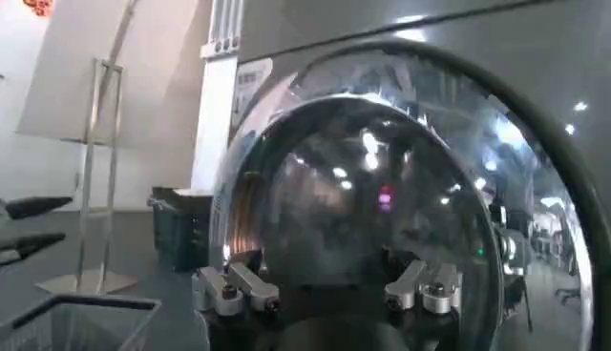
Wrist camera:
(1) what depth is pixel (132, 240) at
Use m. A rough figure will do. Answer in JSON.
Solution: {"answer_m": 2.3}
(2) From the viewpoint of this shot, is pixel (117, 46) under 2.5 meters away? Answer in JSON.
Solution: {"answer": true}
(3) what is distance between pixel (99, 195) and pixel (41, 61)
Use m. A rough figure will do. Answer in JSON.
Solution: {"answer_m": 2.0}
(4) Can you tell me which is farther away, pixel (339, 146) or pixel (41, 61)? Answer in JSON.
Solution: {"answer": "pixel (41, 61)"}
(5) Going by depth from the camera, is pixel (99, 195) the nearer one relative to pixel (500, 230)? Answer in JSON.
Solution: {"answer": false}
